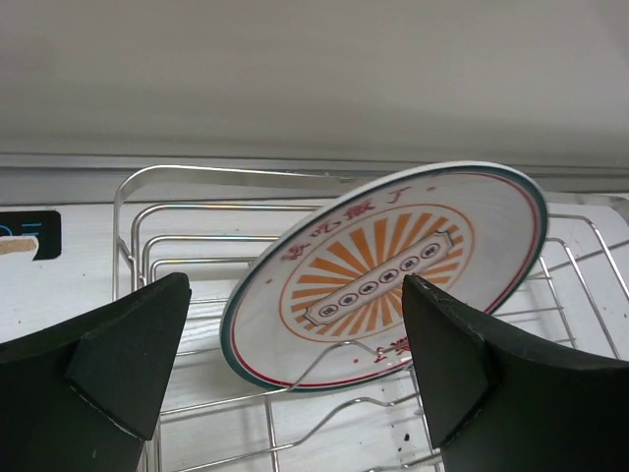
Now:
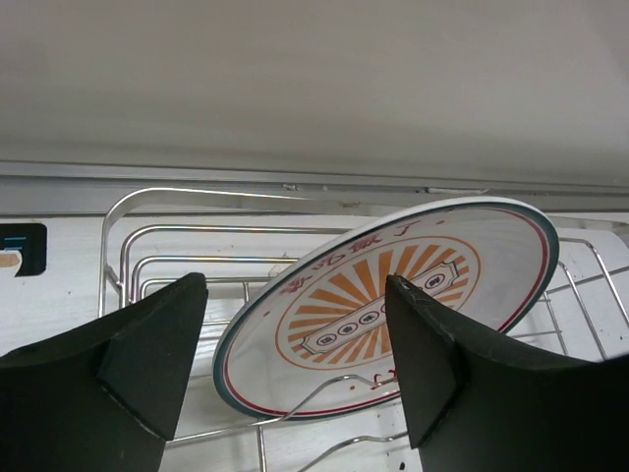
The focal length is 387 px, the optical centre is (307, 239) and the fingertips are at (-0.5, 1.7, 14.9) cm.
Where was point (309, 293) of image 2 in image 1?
[309, 262]
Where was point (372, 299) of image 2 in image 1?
[371, 269]
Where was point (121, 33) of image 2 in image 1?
[122, 26]
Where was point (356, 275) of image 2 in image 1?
[353, 244]
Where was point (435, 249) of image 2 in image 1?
[429, 217]
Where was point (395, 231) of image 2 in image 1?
[387, 198]
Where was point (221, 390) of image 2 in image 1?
[230, 359]
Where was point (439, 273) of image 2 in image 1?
[434, 243]
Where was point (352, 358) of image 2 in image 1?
[354, 330]
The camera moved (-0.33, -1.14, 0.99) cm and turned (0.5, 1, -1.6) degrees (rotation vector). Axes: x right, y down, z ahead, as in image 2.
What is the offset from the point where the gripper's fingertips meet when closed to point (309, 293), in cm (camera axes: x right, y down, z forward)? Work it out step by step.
In image 1: (309, 262)
Lens distortion: small
Corrected for the turn = (309, 262) rotated by (-0.5, -1, 1.6) degrees = (302, 265)
Disparity in y = 265 - 293 = -28 px
Pixels from centre = 265 - 239 = 26 px
Depth = (focal length · move down - pixels from centre · move ahead) / disparity = (387 · (-1.14) - 26 · 0.99) / (-28) = (-441.18 - 25.74) / (-28) = -466.92 / (-28) = 16.7 cm
Right of the camera = (x - centre x) · depth / focal length = (309 - 307) · 16.7 / 387 = 0.1 cm
Down from the camera = (y - centre y) · depth / focal length = (293 - 239) · 16.7 / 387 = 2.3 cm
Offset = (right, down, depth) - fingertips = (0.1, 2.3, 16.7) - (-0.5, 1.7, 14.9) = (0.6, 0.6, 1.8) cm
Between the fingers? maybe
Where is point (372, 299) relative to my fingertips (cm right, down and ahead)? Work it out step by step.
In image 1: (371, 269)
Lens distortion: small
Corrected for the turn = (371, 269) rotated by (-0.5, -1, 1.6) degrees = (363, 274)
Disparity in y = 274 - 299 = -25 px
Pixels from centre = 274 - 239 = 35 px
Depth = (focal length · move down - pixels from centre · move ahead) / disparity = (387 · (-1.14) - 35 · 0.99) / (-25) = (-441.18 - 34.65) / (-25) = -475.83 / (-25) = 19.0 cm
Right of the camera = (x - centre x) · depth / focal length = (372 - 307) · 19.0 / 387 = 3.2 cm
Down from the camera = (y - centre y) · depth / focal length = (299 - 239) · 19.0 / 387 = 2.9 cm
Offset = (right, down, depth) - fingertips = (3.2, 2.9, 19.0) - (-0.5, 1.7, 14.9) = (3.7, 1.2, 4.1) cm
Between the fingers? no
